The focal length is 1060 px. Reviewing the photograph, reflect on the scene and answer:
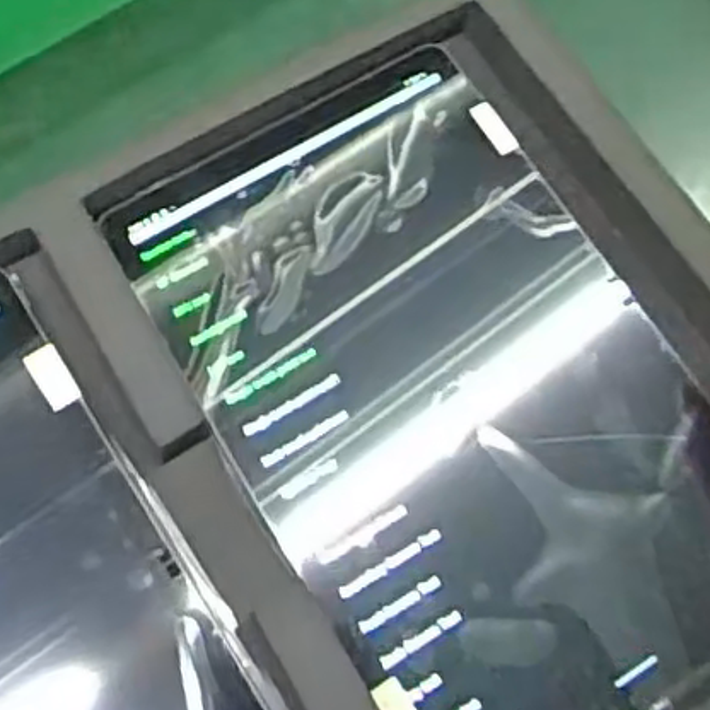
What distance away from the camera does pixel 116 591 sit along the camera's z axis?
1.232 ft

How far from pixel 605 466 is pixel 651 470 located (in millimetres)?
18

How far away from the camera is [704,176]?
0.472 meters

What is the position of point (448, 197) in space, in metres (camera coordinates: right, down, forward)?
(0.037, -0.064, 0.429)

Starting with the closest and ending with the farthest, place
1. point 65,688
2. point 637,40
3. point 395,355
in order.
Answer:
point 65,688
point 395,355
point 637,40

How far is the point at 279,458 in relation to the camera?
395 millimetres

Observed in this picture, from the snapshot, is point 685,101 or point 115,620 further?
point 685,101

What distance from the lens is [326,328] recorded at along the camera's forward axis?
0.407 m

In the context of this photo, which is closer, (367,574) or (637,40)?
(367,574)

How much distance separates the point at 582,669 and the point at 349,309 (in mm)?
151

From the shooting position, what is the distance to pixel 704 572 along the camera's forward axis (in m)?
0.397

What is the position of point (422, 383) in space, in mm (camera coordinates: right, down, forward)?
(25, 10, 407)

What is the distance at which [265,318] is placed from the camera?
0.406m

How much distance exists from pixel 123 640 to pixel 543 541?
15.3 cm

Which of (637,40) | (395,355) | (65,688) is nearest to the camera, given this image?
(65,688)

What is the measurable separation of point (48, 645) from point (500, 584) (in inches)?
6.28

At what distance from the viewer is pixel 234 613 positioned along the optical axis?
380mm

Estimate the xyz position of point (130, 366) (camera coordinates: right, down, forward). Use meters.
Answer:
(-0.083, 0.004, 0.387)

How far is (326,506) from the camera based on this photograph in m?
0.392

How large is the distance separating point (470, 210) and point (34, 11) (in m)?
0.219

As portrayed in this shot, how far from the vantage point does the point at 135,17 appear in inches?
18.23

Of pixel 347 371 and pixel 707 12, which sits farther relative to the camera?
pixel 707 12

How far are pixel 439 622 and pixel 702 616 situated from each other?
3.62 inches
